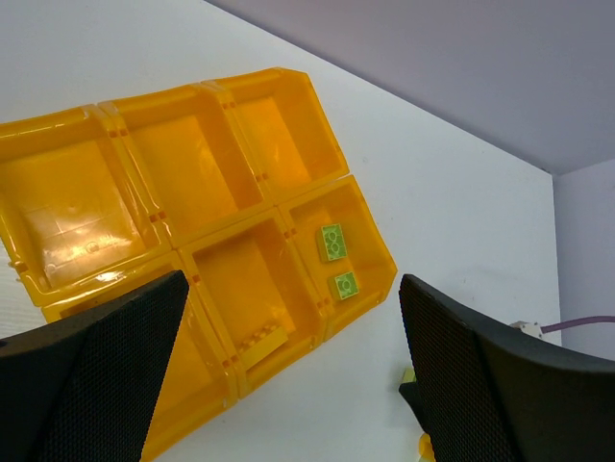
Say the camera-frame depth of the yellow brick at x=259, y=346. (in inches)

17.1 inches

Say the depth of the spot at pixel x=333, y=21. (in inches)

20.7 inches

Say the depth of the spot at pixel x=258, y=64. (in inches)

21.1 inches

